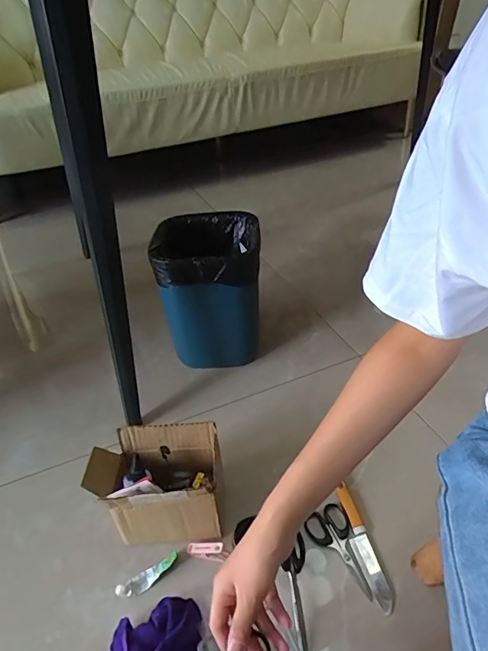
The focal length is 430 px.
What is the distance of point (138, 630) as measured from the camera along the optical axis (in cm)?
52.5

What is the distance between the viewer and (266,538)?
396 mm

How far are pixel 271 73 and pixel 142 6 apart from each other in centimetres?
60.8

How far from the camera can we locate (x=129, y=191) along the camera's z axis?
1.465 metres

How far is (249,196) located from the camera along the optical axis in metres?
1.699

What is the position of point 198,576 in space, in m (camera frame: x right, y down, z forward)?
(-0.064, 0.350, 0.598)

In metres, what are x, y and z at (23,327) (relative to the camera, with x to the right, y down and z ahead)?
(-0.820, 0.007, 1.590)

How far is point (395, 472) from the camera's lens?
669 mm

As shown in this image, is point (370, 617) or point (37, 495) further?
point (37, 495)

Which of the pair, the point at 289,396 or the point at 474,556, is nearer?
the point at 474,556

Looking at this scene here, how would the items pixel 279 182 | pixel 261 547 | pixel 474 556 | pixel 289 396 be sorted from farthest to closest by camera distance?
pixel 279 182 > pixel 289 396 > pixel 261 547 > pixel 474 556

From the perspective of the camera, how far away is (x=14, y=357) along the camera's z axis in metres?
1.897

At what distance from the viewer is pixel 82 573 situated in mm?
612

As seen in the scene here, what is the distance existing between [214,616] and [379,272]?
1.165 ft

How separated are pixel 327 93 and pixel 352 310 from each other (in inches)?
43.18

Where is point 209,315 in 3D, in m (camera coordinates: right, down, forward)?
(-0.067, -0.019, 0.841)

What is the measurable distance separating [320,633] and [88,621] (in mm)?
301

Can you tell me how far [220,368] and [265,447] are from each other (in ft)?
0.737

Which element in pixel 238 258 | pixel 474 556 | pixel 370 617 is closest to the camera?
pixel 474 556

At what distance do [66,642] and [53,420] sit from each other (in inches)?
15.81

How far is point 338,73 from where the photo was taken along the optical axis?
1.635m

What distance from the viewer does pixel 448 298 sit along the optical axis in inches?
11.49

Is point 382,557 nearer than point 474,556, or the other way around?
point 474,556
